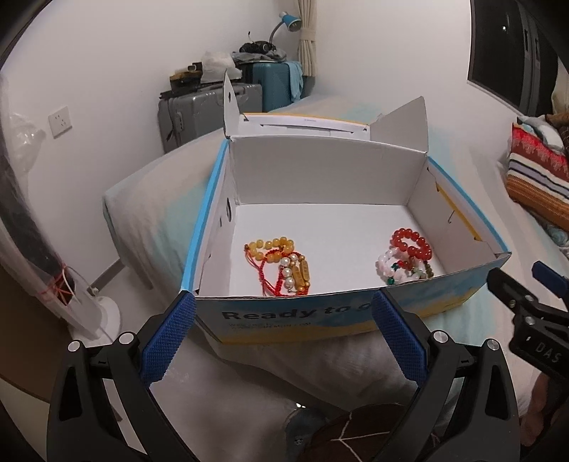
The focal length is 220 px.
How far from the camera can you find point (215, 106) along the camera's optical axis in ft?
2.34

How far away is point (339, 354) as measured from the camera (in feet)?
0.72

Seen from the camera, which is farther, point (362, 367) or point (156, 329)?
point (362, 367)

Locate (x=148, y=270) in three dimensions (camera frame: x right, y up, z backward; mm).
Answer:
(-289, -79, -401)

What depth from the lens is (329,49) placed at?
98.6cm

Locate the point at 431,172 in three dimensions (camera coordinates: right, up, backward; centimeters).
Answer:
(25.1, 10.4, -29.7)

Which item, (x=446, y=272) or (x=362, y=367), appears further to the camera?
(x=446, y=272)

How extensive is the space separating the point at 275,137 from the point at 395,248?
0.23 meters

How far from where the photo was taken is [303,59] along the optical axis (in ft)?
3.27

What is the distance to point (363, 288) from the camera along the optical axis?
0.841 ft

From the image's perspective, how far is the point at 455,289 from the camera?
0.17m

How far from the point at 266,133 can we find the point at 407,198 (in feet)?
1.14

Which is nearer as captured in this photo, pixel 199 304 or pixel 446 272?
pixel 199 304

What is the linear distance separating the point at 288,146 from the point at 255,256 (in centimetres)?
15.8

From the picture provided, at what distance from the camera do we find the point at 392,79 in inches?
36.87

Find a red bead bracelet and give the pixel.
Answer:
[411,243]

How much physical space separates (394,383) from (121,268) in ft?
3.77

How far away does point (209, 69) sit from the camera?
2.272 feet
